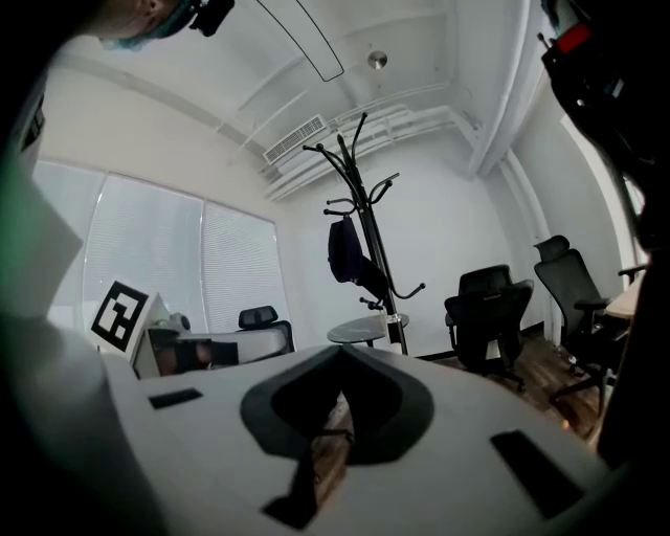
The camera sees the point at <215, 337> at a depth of 11 centimetres.
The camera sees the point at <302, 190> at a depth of 253 centimetres.
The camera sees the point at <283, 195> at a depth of 229 centimetres.
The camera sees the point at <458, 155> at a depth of 153 centimetres.
